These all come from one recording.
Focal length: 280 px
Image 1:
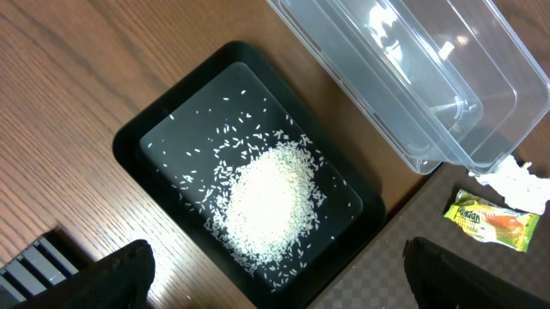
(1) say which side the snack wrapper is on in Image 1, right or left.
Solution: right
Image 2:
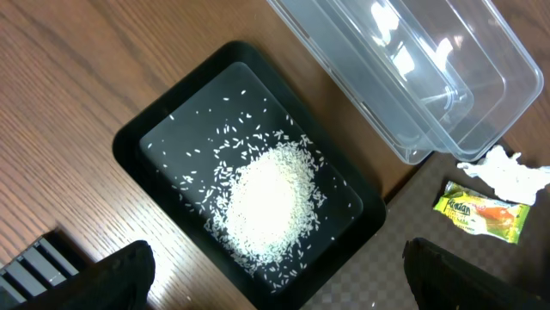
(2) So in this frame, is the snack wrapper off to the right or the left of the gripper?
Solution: right
